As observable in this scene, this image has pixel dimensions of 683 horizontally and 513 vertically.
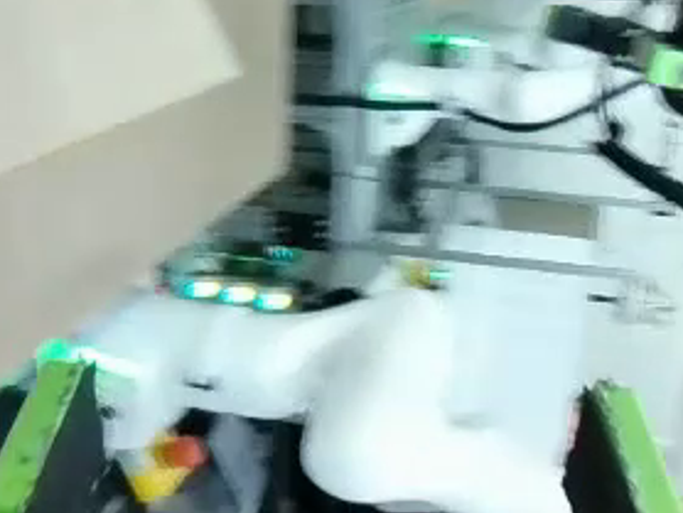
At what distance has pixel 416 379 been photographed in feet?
2.804

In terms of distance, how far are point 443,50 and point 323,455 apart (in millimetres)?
1655

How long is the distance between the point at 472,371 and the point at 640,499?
1986mm

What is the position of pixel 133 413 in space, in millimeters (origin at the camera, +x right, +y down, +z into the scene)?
(-220, 171, 929)

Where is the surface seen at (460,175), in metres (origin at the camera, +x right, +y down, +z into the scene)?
(0.352, -0.235, 2.606)

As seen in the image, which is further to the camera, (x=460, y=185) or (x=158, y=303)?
(x=460, y=185)

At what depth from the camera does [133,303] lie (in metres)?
0.921

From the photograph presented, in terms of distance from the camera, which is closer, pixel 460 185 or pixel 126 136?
pixel 126 136

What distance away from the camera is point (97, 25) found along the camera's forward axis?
1.428ft

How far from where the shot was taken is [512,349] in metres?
2.030

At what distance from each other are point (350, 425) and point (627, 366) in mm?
2720

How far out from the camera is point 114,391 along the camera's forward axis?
2.970 feet

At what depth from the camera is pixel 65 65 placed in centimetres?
40.1

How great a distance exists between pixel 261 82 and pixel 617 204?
84.36 inches

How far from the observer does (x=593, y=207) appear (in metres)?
2.552

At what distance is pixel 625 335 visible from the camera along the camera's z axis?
3247mm

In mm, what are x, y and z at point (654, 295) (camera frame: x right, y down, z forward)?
(1147, 157, 3138)

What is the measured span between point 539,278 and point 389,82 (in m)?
0.569

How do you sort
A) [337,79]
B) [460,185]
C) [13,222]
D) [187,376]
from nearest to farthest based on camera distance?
[13,222], [187,376], [337,79], [460,185]

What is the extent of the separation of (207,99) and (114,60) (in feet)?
1.399

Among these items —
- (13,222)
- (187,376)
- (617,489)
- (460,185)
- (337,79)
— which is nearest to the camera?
(617,489)

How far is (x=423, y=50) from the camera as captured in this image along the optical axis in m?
2.195

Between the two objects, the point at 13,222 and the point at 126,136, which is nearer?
the point at 13,222
